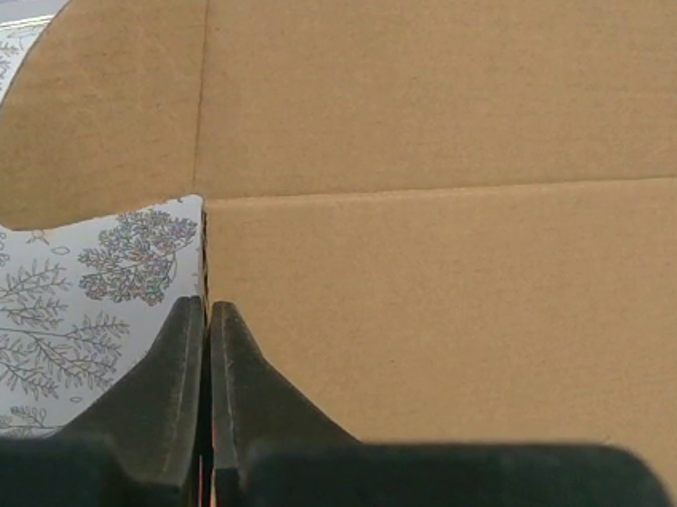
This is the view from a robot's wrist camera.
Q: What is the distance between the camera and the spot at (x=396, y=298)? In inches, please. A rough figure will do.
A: 8
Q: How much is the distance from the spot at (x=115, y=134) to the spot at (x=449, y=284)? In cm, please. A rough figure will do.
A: 11
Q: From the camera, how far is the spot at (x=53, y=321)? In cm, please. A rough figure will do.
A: 34
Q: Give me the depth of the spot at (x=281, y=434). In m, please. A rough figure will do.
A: 0.08
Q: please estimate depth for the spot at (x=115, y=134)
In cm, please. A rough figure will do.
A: 14
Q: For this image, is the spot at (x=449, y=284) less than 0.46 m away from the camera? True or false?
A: True.
